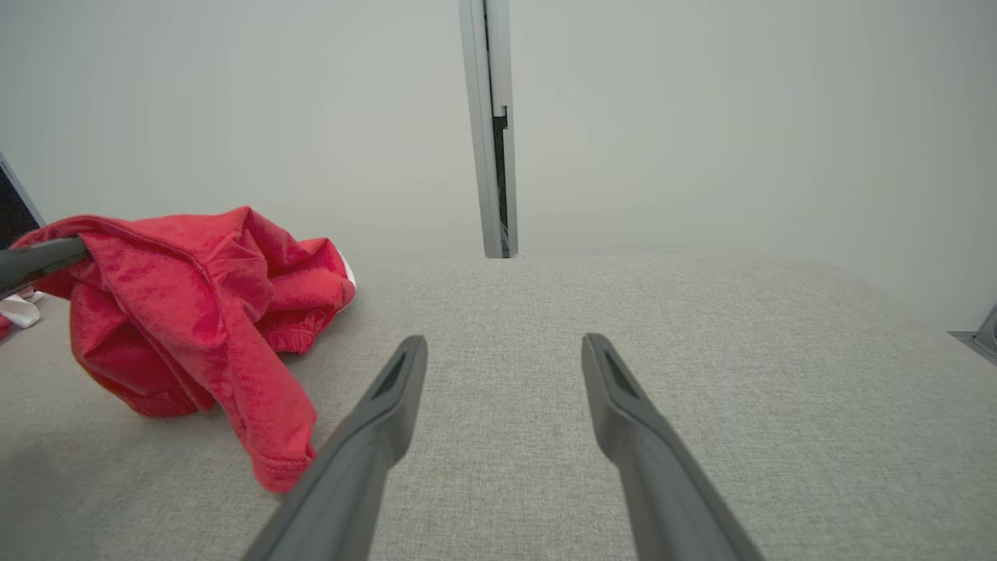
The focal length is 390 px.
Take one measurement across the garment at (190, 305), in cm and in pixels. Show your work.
True size ≈ 13.9 cm
Edges: (131, 406), (248, 208)
Size in pixels = √((248 − 131)² + (406 − 208)²) = 230 px
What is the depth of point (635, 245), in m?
0.687
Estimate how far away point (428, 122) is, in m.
0.614
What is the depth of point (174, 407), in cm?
23.6
